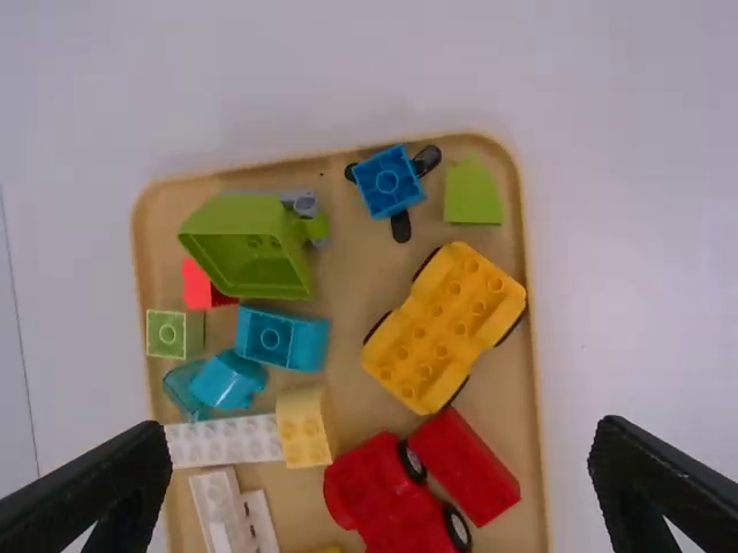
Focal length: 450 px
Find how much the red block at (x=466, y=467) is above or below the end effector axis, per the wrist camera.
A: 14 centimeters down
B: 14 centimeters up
A

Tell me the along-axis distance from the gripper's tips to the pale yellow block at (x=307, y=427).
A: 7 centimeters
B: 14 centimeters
B

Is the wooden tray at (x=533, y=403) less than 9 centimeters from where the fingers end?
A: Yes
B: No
B

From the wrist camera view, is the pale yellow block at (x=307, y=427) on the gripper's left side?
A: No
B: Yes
B

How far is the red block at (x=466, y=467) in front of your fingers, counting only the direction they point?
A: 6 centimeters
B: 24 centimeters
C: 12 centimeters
C

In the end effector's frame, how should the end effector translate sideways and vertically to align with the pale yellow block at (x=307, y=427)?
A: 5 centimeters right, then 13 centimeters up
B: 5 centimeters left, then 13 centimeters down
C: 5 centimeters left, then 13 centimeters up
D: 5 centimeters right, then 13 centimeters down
B

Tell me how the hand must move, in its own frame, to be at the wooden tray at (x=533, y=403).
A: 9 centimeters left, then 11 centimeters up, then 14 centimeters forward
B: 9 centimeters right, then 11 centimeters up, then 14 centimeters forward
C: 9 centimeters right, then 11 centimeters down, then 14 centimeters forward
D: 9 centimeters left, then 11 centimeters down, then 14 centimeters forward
C

